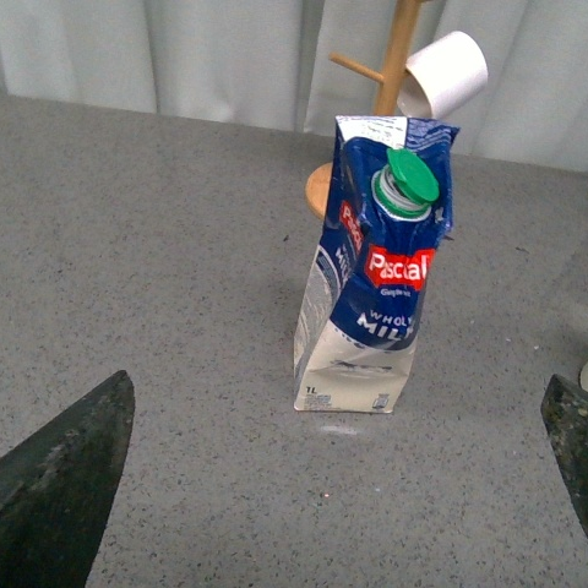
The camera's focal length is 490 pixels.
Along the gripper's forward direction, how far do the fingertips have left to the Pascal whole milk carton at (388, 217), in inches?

6 inches

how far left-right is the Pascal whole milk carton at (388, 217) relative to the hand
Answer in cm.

right: 4 centimeters

